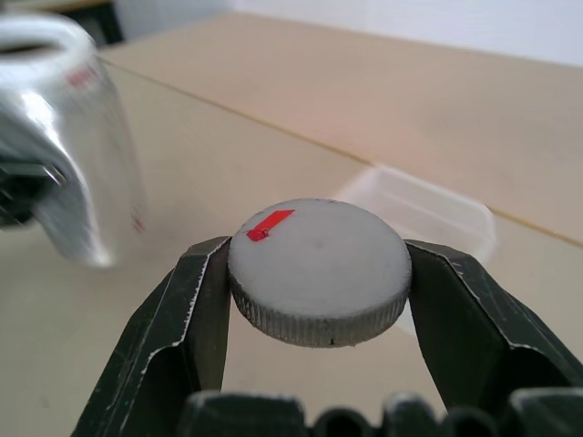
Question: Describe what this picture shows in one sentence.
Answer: A black gripper holds a round grey cap with a red mark above a light-coloured table, with a silver can and a clear plastic tray blurred behind it.

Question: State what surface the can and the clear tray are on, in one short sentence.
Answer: They are on a light tan tabletop.

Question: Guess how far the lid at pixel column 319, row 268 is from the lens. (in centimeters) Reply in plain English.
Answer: Estimated at 8.9 cm.

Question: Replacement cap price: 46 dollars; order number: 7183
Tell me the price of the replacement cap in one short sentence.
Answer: The replacement cap costs 46 dollars.

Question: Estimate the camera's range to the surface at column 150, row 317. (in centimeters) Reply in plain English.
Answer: Close to 6.4 cm.

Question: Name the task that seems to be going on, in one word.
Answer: Grasping

